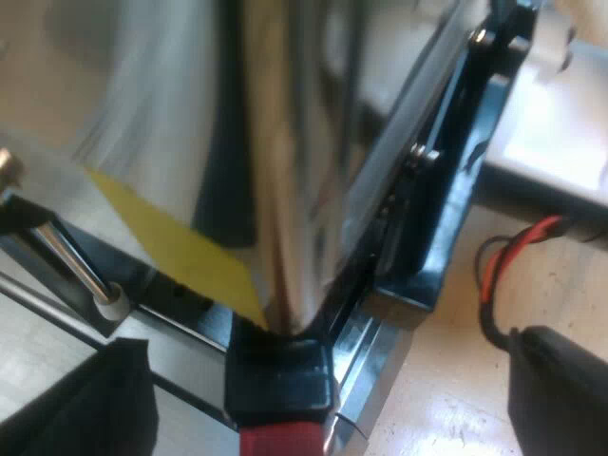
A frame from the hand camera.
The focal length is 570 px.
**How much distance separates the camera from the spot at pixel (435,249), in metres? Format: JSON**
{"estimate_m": 0.171}

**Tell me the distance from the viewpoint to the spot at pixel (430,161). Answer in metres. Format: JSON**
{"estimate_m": 0.184}

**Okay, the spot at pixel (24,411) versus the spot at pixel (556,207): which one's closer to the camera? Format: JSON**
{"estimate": "spot at pixel (24,411)"}

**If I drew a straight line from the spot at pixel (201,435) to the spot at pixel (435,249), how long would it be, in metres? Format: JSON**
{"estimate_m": 0.158}

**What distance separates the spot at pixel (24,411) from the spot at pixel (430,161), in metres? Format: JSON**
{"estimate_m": 0.136}

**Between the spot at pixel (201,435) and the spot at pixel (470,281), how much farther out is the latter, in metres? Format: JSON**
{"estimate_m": 0.083}

